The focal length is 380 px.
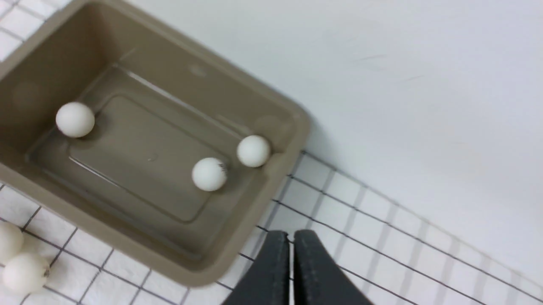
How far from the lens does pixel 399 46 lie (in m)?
0.303

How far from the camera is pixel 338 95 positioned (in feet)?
1.291

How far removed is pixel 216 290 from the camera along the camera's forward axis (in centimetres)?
43.0

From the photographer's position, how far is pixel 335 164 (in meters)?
0.512

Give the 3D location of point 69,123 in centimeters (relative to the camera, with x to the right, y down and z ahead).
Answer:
(-23.0, -3.9, 42.4)

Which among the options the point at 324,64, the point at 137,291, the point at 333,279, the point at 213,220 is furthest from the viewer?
the point at 213,220

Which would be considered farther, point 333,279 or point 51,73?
point 51,73

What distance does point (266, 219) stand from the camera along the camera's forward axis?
1.542ft

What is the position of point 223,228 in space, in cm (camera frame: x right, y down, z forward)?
(-6.5, 8.1, 45.0)

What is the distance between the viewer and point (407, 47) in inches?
11.85

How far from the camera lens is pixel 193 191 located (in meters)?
0.461

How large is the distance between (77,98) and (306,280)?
18.55 inches

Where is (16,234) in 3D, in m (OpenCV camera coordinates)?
(-0.270, 0.077, 0.396)

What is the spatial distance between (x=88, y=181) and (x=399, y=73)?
0.353 m

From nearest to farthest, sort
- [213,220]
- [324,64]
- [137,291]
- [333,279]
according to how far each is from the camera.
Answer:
1. [333,279]
2. [324,64]
3. [137,291]
4. [213,220]

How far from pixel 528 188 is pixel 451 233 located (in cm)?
15.8

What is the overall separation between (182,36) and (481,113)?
0.305m

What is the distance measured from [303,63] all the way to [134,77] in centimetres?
24.1

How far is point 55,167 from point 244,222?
0.765 feet

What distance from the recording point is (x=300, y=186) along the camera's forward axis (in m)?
0.494

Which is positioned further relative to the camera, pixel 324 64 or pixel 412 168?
pixel 412 168

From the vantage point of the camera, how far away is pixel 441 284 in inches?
19.11

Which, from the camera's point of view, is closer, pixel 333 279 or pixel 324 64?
pixel 333 279
